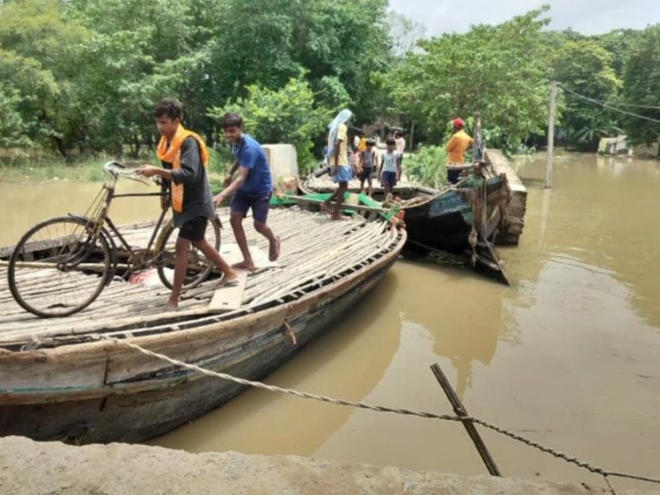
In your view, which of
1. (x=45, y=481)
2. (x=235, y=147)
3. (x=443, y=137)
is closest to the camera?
(x=45, y=481)

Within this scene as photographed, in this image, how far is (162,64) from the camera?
1638cm

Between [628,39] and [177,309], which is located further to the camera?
[177,309]

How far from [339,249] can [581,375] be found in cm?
238

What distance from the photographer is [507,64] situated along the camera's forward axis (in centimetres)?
1159

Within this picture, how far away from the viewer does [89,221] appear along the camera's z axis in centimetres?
336

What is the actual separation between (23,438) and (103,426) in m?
0.68

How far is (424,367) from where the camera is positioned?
4777mm

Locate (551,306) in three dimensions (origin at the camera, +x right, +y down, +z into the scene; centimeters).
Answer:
(228, 61, 586)

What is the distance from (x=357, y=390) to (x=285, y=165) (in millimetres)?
8542

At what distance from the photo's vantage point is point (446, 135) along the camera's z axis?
45.8ft

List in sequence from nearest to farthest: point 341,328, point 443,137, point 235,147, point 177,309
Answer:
point 177,309
point 235,147
point 341,328
point 443,137

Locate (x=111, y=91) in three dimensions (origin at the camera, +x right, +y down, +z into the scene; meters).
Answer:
(-6.52, -4.67, 16.14)

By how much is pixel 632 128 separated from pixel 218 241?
10.2 ft

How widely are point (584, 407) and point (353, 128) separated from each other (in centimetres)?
523

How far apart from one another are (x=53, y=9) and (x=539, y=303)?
12986 millimetres

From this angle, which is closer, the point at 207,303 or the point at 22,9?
the point at 207,303

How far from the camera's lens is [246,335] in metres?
3.45

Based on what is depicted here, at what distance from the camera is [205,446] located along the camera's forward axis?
3443 millimetres

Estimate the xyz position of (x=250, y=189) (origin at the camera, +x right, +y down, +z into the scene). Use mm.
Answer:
(-632, -458, 4339)

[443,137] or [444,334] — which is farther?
[443,137]

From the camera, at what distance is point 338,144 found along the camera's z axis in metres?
6.50

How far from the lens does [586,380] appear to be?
12.7 feet
